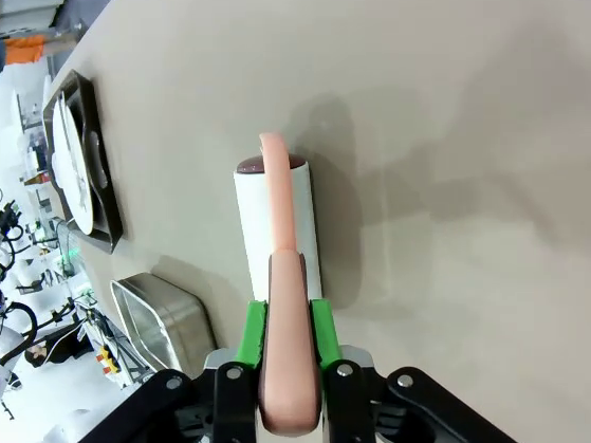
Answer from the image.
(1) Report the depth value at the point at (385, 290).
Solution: 22.5 cm
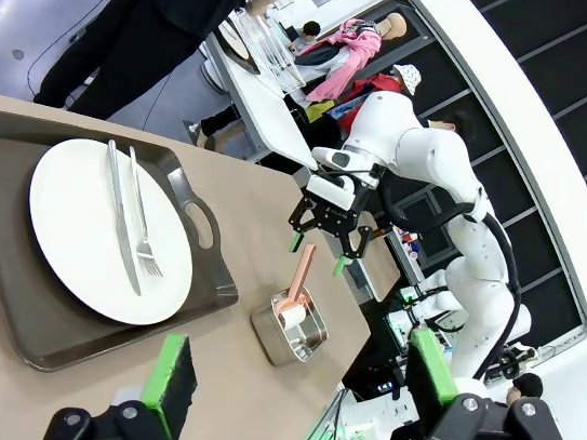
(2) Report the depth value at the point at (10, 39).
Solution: 140.9 cm
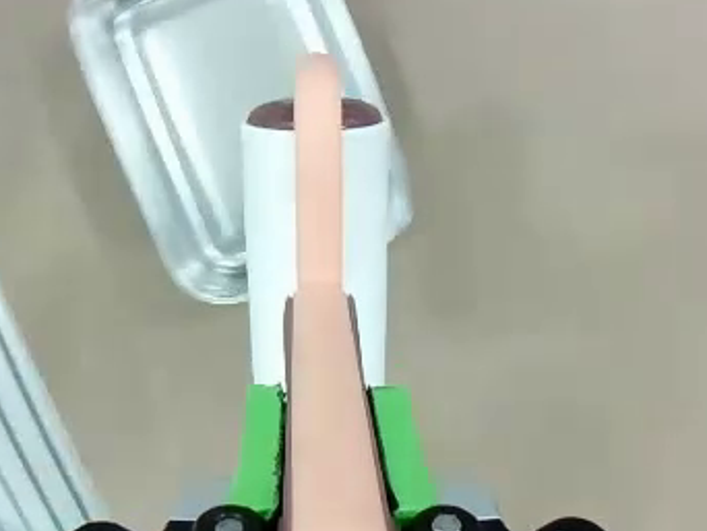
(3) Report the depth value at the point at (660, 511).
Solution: 47.3 cm
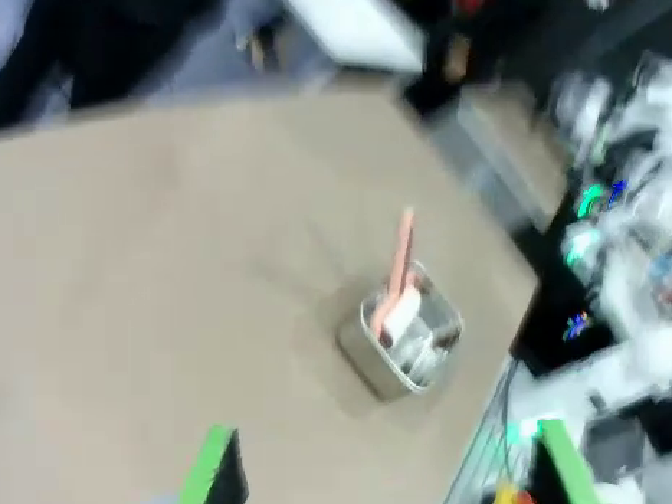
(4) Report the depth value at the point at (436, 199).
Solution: 99.6 cm
